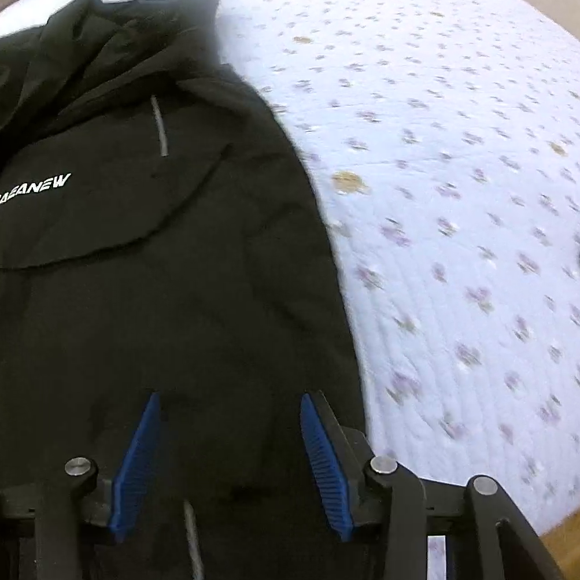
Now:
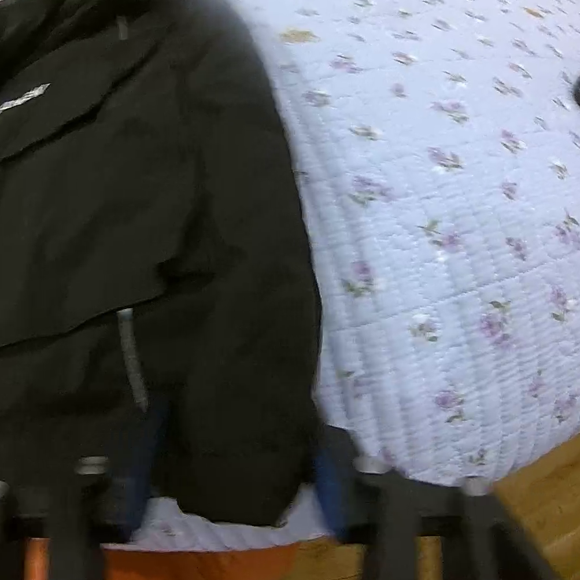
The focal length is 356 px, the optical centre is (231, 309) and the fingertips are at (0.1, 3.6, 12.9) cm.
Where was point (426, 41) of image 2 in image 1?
[465, 200]
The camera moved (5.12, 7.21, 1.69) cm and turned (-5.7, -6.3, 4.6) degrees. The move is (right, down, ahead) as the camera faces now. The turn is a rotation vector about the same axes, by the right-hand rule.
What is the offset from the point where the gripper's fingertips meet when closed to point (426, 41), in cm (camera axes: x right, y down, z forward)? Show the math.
Match in image 1: (465, 200)
Lens distortion: too large to triangulate
Depth ≈ 16.4 cm
Right of the camera ≈ 13.5 cm
Down from the camera ≈ -18.5 cm
From the fingertips = (right, down, depth) − fingertips = (13.5, -18.5, 16.4) − (0.1, 3.6, 12.9) = (13.4, -22.1, 3.5) cm
Is that point where the fingertips would close? no
